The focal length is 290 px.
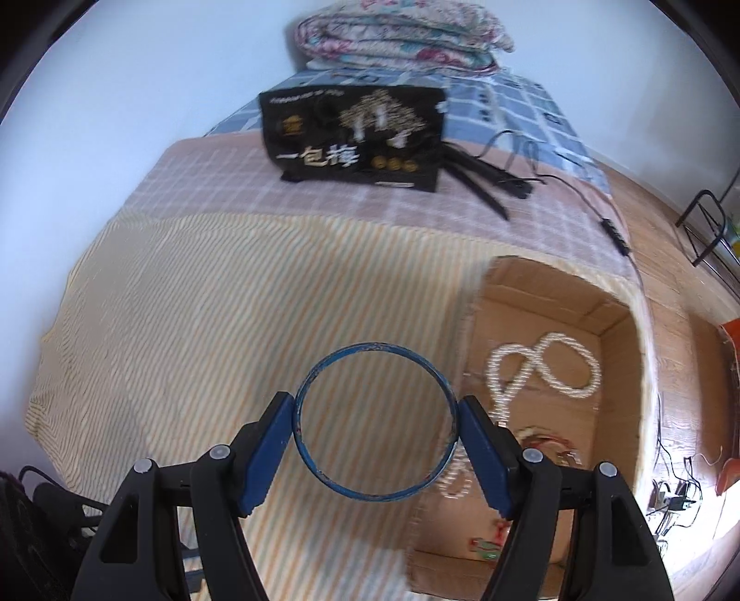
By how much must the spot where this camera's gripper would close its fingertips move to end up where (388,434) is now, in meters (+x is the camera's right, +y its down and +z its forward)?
(0.012, 0.054, 0.089)

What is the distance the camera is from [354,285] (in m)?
0.280

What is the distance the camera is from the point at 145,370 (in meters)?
0.245

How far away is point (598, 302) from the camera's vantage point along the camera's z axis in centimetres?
20.7

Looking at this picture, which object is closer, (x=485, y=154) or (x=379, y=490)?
(x=379, y=490)

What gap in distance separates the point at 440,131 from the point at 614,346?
0.295 metres

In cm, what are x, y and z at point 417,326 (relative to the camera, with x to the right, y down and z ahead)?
(4.2, 0.4, 25.8)

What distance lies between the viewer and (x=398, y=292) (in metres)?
0.274

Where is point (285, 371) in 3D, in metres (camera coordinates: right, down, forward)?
(-0.077, 0.044, 0.244)

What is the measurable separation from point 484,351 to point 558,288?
94mm

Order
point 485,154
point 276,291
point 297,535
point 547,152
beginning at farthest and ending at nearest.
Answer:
point 547,152, point 485,154, point 276,291, point 297,535

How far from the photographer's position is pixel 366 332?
0.842 feet

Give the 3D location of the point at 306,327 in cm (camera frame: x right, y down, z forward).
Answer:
(-6.0, 0.4, 26.1)

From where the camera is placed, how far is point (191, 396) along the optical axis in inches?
9.18

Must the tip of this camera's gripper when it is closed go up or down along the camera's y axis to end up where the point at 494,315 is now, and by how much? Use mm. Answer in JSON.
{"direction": "up", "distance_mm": 43}

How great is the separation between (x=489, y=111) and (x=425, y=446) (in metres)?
0.768

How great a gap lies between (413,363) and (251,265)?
0.205 m

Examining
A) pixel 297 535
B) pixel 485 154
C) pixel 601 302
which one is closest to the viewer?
pixel 297 535

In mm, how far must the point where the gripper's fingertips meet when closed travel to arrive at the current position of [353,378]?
112

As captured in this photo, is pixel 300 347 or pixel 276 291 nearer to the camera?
pixel 300 347

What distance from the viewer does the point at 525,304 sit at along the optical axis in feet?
0.819

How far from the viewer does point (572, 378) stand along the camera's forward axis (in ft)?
0.721

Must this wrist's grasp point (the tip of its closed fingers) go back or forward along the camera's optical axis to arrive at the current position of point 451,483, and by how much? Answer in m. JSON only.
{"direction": "forward", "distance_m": 0.062}

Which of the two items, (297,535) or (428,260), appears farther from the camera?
(428,260)

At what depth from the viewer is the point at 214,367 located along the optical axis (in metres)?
0.246

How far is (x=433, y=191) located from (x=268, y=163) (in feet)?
0.898

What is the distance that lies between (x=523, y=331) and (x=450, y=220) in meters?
0.159
